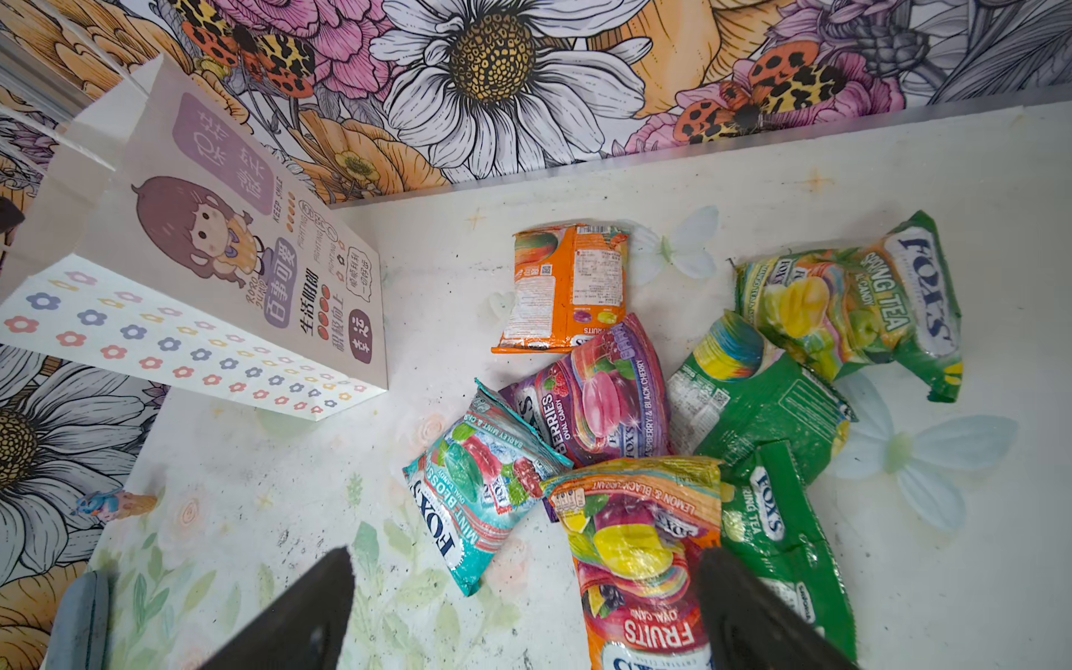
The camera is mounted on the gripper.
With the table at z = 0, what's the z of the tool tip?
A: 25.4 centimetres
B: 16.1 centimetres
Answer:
A
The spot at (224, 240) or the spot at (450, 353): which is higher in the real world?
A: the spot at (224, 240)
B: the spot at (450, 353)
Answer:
A
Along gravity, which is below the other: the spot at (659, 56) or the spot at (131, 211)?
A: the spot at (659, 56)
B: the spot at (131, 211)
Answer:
A
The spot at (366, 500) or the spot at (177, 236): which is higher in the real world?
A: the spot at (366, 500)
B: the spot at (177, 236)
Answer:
B
